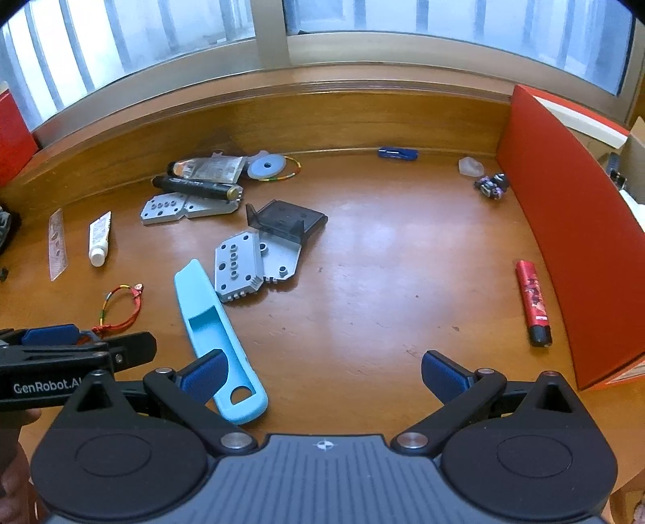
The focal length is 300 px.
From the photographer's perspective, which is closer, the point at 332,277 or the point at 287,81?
the point at 332,277

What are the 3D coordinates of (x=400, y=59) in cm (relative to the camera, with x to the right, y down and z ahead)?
(10.8, -31.7, 33.8)

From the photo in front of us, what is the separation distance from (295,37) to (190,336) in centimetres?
39.4

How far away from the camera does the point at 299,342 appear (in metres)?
0.221

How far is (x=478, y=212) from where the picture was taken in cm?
28.9

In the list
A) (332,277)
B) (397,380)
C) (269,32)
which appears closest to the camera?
(397,380)

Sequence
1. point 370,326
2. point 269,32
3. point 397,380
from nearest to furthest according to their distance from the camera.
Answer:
1. point 397,380
2. point 370,326
3. point 269,32

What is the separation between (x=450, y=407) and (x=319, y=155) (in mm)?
349

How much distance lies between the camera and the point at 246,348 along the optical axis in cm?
22.0

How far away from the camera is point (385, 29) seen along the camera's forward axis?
0.323 metres

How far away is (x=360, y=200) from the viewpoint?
305 mm

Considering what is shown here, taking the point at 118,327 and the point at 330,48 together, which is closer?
the point at 118,327

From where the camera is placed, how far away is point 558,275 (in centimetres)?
22.2

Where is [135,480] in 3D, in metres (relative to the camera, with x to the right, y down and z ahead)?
(-0.034, 0.036, 0.037)

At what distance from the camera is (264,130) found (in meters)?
0.331

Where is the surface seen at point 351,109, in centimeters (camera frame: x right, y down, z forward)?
(3.0, -19.9, 31.3)

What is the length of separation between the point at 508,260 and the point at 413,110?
20.7cm

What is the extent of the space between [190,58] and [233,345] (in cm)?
44.1

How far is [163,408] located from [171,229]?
0.281 meters

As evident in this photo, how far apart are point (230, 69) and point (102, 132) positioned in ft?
0.706

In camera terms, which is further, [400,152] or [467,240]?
[400,152]

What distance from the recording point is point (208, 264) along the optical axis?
0.883 feet

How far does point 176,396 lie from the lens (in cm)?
7.2
